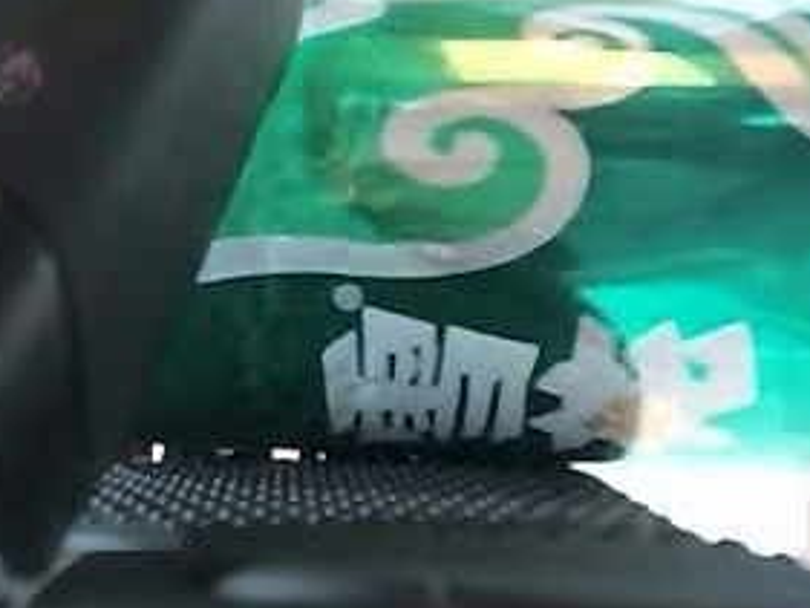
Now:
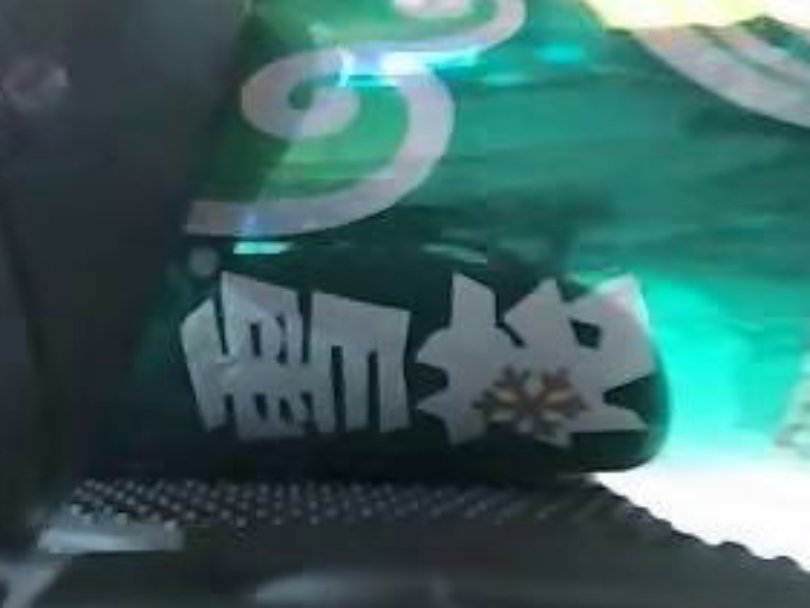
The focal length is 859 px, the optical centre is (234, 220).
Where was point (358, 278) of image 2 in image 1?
moved
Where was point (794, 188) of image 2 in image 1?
moved
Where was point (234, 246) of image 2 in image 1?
moved
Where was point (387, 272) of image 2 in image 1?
moved
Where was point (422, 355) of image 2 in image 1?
moved
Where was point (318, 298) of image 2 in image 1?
moved
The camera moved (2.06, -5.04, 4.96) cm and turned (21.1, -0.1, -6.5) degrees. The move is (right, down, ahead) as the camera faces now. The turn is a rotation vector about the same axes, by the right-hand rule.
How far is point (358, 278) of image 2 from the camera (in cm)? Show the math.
In image 1: it moved, so can't triangulate
Estimated depth ≈ 7.5 cm
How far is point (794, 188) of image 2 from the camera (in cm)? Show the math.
In image 1: it moved, so can't triangulate
Estimated depth ≈ 7.9 cm
